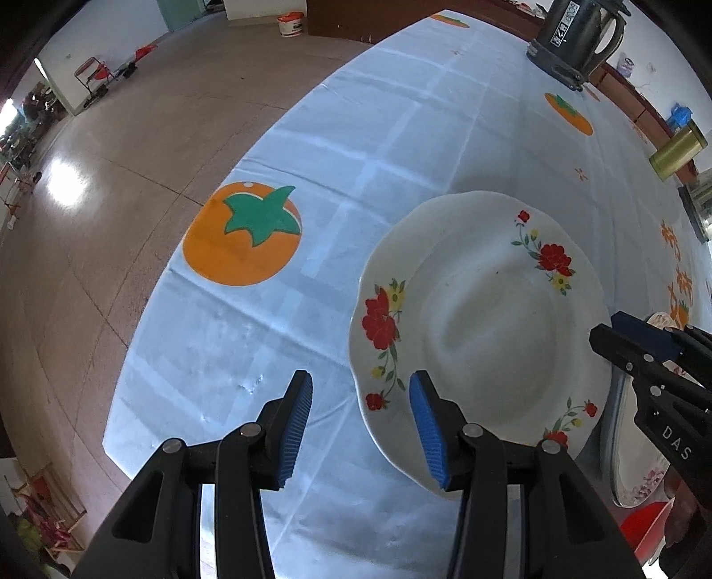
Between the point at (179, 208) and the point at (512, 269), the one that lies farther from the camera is the point at (179, 208).
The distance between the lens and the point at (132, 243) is 104.3 cm.
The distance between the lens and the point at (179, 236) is 105.6 cm.
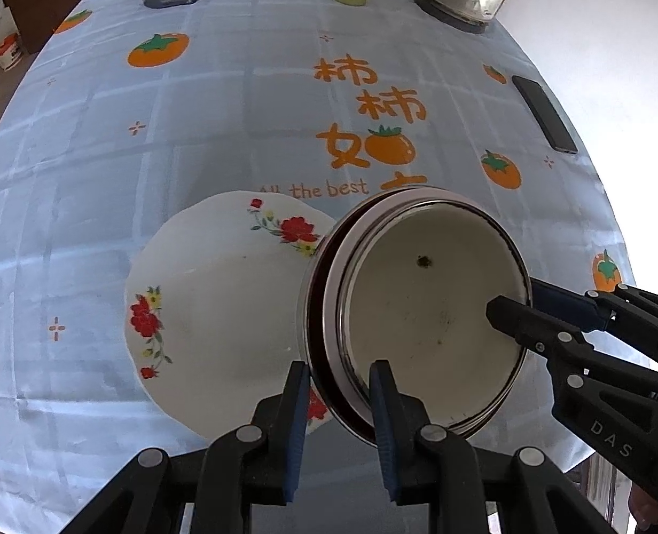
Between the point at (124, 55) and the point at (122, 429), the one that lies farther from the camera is the point at (124, 55).
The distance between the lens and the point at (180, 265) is 22.5 cm.
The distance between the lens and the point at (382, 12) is 44.0 cm.
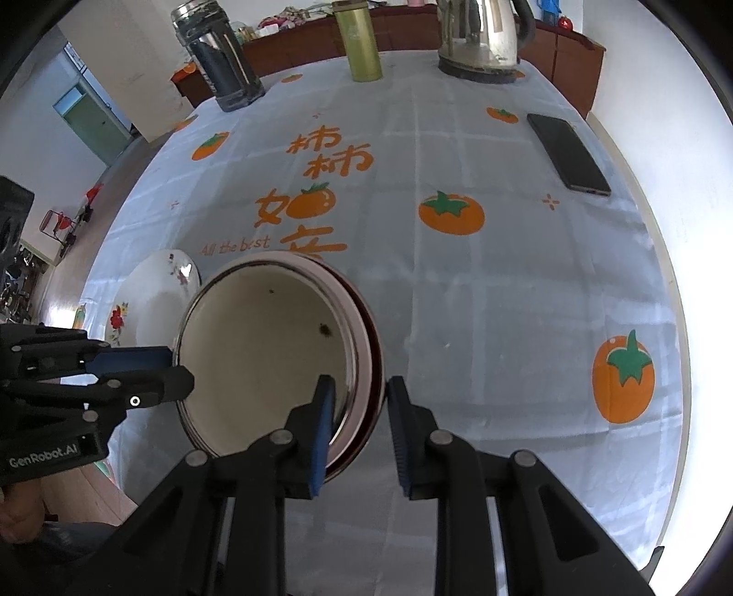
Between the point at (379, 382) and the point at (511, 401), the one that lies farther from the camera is the point at (511, 401).
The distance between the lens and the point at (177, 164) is 43.7 cm.
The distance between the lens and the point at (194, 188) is 37.1 cm.
